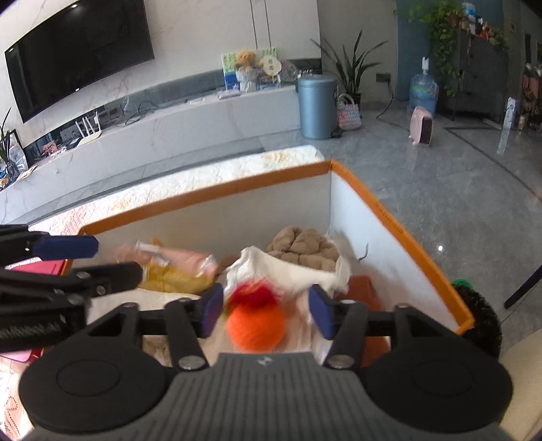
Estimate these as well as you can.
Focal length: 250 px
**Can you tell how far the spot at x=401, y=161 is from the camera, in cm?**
Looks like 125 cm.

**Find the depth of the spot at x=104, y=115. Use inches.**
The camera is 56 in from the spot at x=104, y=115.

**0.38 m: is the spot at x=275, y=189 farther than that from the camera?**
no

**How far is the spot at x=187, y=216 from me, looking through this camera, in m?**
0.25 m or so.

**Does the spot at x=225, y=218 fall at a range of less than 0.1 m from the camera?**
no

